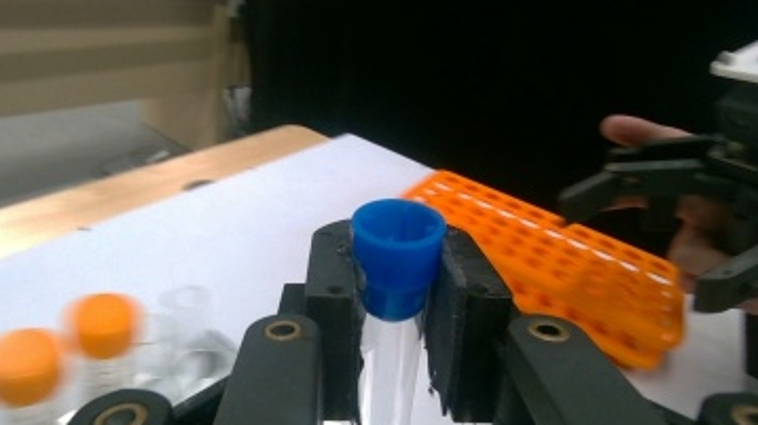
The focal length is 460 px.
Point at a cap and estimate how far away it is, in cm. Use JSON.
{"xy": [22, 360], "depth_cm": 12.5}
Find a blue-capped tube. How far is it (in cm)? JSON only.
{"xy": [399, 229], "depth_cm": 10.4}
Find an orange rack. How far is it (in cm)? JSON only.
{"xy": [579, 278], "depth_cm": 36.0}
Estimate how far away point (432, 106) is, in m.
1.218
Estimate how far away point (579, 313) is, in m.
0.358
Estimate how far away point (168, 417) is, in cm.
6.0
